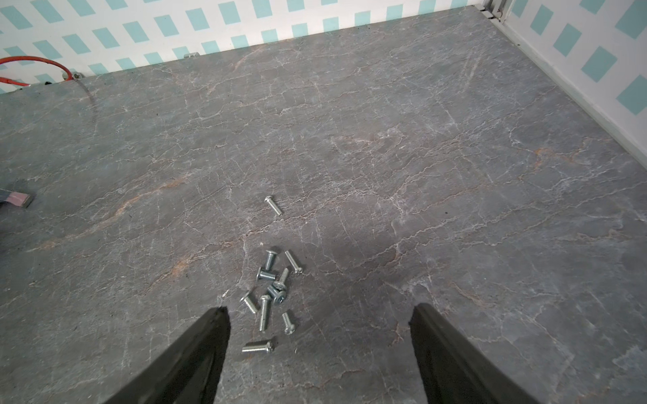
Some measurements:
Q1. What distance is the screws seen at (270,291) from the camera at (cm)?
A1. 18.3 centimetres

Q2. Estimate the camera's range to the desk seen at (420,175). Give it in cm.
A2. 22.8 centimetres

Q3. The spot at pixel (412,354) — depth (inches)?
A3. 6.1 inches

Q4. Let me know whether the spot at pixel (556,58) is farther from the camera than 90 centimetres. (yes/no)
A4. no

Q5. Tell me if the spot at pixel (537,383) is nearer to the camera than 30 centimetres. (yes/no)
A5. yes

